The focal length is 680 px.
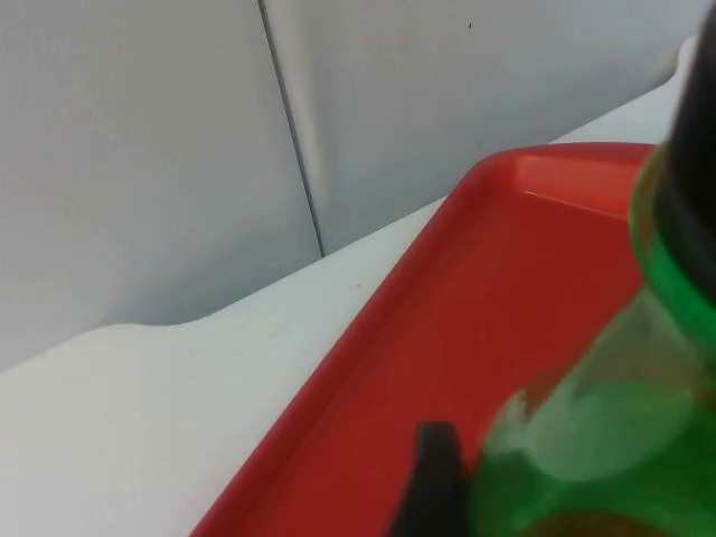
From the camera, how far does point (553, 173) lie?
37.3 cm

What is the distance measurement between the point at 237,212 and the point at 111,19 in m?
0.119

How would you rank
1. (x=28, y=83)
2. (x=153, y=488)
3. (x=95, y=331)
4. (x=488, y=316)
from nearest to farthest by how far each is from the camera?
(x=28, y=83) → (x=153, y=488) → (x=488, y=316) → (x=95, y=331)

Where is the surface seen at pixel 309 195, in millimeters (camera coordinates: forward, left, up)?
(387, 30, 48)

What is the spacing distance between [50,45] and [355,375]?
0.184 meters

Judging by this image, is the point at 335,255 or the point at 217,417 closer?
the point at 217,417

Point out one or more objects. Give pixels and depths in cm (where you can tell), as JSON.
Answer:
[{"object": "bottle", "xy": [593, 435]}, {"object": "tray", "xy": [470, 336], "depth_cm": 32.2}]

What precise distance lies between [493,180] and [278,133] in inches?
4.79

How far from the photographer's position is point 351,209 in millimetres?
411

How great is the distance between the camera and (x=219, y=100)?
12.62 inches

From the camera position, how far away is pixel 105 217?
0.327 m

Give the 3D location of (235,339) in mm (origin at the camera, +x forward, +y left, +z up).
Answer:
(343, 63, -29)

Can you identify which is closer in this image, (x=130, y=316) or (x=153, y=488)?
(x=153, y=488)

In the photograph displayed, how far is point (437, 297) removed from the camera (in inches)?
13.40

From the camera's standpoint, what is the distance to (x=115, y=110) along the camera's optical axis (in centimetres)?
29.7

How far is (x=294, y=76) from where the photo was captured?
33.4 centimetres

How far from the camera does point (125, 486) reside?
0.296 meters

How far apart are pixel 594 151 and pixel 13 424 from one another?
318mm
